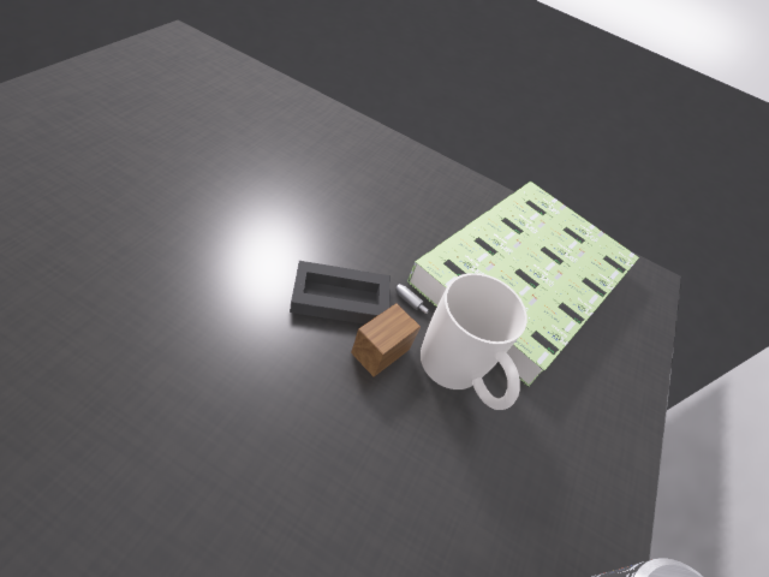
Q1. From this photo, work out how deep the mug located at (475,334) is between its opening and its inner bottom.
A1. around 9 cm

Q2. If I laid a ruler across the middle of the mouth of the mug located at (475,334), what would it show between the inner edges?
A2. around 7 cm

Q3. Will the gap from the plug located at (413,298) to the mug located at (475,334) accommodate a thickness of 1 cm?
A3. yes

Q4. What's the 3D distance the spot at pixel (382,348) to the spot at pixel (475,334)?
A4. around 12 cm

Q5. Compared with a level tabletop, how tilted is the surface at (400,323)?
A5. around 0°

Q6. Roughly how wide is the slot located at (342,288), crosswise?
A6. around 3 cm

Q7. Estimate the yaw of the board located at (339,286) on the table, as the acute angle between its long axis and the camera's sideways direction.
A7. around 2°

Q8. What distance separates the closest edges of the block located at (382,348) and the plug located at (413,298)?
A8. around 4 cm

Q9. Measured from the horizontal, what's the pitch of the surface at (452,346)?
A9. around 89°

